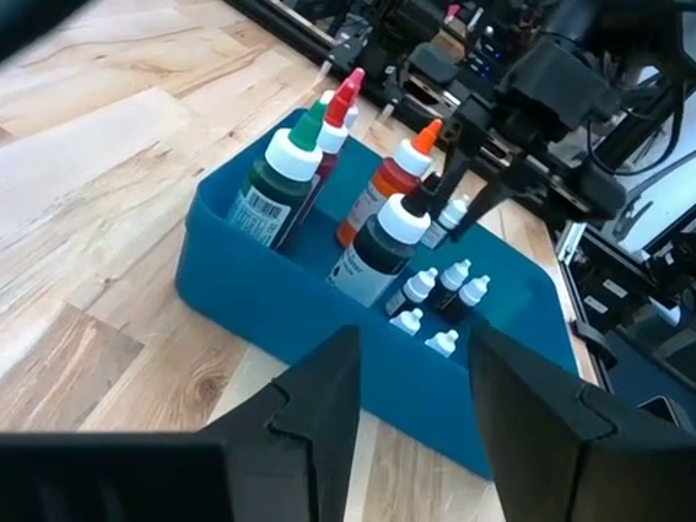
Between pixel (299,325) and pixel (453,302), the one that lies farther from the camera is pixel (453,302).
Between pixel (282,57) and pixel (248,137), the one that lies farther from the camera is pixel (282,57).
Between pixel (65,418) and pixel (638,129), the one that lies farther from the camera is pixel (638,129).
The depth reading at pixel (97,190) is 0.295 meters.
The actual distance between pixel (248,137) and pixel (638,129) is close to 0.566 meters.
